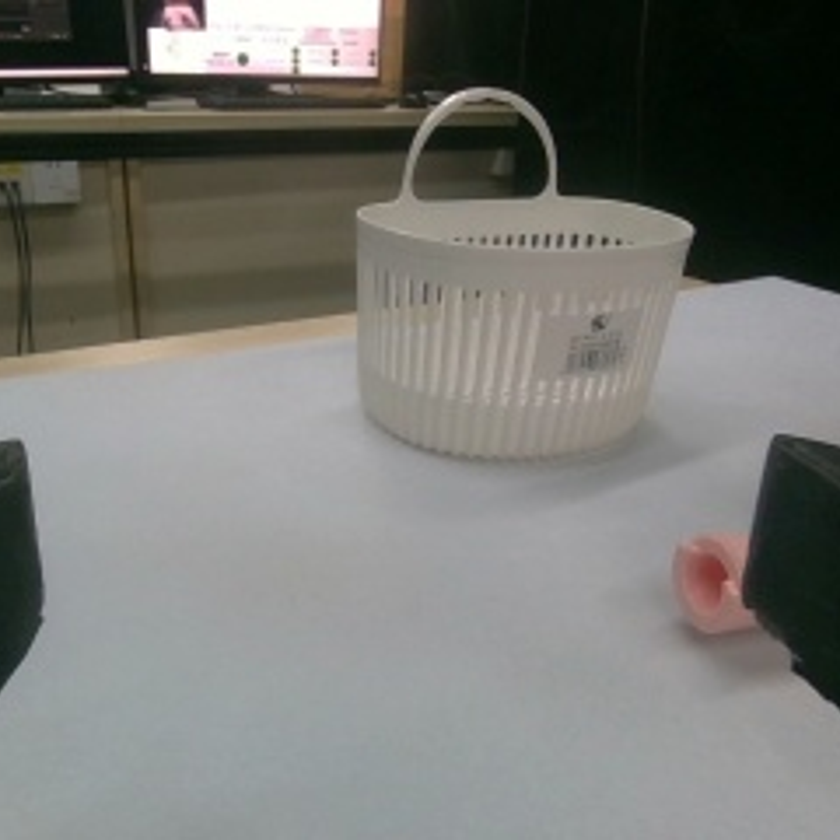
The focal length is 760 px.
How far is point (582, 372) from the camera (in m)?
0.329
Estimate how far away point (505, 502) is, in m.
0.319
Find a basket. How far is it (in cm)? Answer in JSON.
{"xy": [512, 288], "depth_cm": 30.7}
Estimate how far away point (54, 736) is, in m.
0.206
